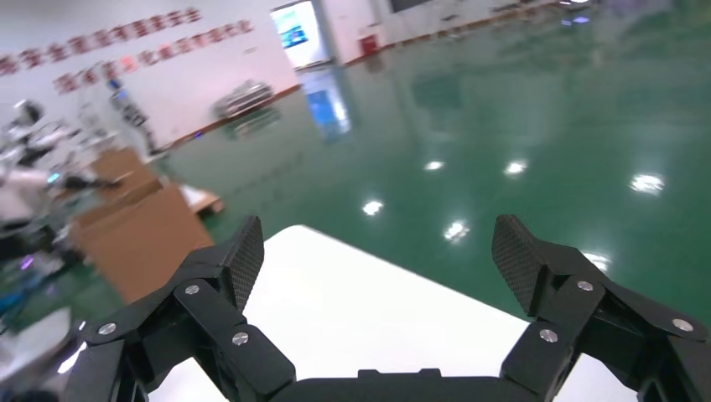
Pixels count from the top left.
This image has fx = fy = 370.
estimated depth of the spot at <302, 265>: 0.825 meters
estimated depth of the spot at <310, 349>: 0.614 meters
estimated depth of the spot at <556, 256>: 0.113 meters
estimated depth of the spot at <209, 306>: 0.092 meters
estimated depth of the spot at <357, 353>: 0.572 meters
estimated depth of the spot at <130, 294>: 1.605 meters
